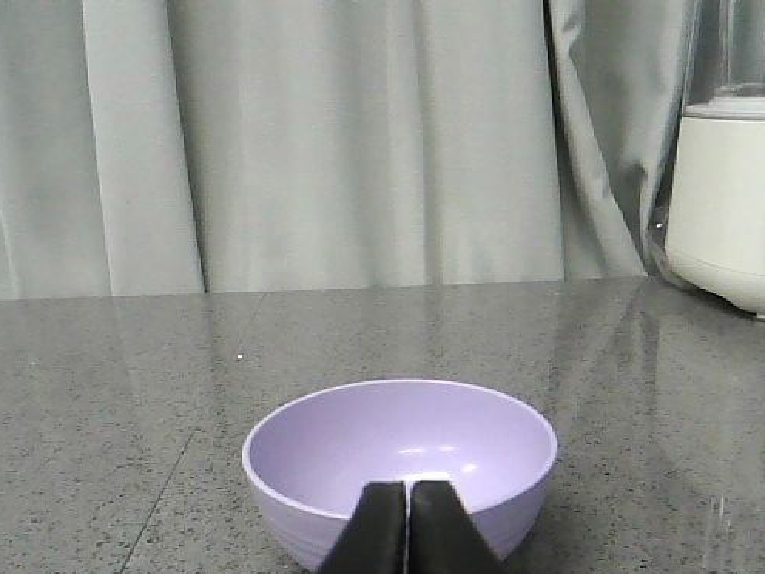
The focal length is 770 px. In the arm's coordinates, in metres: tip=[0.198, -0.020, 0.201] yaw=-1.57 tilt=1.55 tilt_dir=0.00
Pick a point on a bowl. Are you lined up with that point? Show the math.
Bowl: at (398, 440)
Where the gripper would land if lowered straight down: below the picture
Gap right in the picture ≈ 0.001 m
Gap up in the picture ≈ 0.241 m
Picture right, in the arm's axes = (cos(yaw), sin(yaw)) = (cos(-1.57), sin(-1.57)) = (0.001, -1.000)
Picture up, in the arm's axes = (-sin(yaw), cos(yaw)) = (1.000, 0.001)
Move = gap right × picture right + gap up × picture up = 0.001 × (0.001, -1.000) + 0.241 × (1.000, 0.001) = (0.241, -0.001) m
Goal = tip + move = (0.198, -0.020) + (0.241, -0.001) = (0.439, -0.021) m
Length of the move = √(0.241² + (-0.001)²) = 0.241 m
Lined up (within 0.02 m)? 0.241 ≥ 0.02, so no
